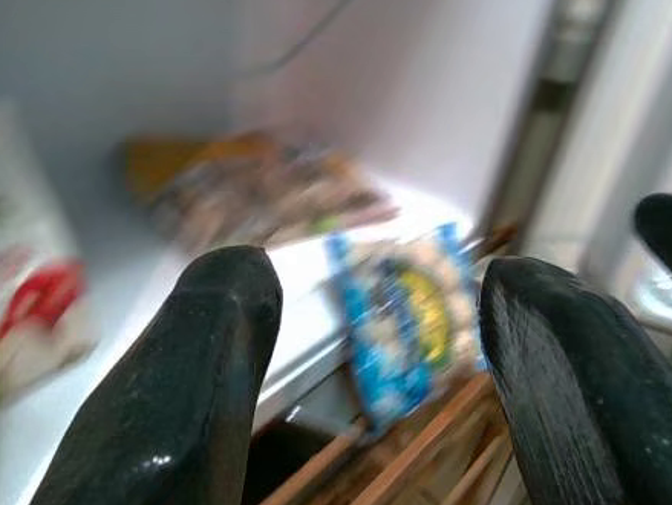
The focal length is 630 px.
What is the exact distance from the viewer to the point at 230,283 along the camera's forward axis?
0.08 meters

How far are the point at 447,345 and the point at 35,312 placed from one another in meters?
0.23

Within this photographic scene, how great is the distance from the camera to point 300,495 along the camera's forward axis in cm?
31.3

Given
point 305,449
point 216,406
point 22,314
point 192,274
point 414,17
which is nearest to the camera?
point 216,406

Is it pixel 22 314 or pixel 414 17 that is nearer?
pixel 22 314

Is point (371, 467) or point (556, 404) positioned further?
point (371, 467)

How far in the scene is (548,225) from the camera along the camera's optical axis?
16.90 inches

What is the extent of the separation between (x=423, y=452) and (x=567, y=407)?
292 millimetres

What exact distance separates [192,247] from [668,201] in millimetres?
248

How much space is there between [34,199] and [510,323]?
0.744ft

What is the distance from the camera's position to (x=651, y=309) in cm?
36.6

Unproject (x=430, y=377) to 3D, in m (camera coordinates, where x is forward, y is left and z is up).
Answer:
(0.360, -0.055, -0.071)

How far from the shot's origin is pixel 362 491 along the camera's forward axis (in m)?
0.33

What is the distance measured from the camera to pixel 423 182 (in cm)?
47.4

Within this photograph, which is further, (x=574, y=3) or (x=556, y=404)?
(x=574, y=3)

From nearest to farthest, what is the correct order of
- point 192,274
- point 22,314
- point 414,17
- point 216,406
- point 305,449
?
point 216,406 < point 192,274 < point 22,314 < point 305,449 < point 414,17

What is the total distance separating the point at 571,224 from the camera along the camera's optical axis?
41.7cm

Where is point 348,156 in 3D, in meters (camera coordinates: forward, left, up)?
(0.504, -0.011, 0.079)

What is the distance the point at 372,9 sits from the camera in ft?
1.47

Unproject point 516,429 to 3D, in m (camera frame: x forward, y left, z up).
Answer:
(0.093, -0.027, -0.026)

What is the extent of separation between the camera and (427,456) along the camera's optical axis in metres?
0.35

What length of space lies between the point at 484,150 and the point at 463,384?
0.17 metres

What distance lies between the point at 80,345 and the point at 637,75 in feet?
1.11
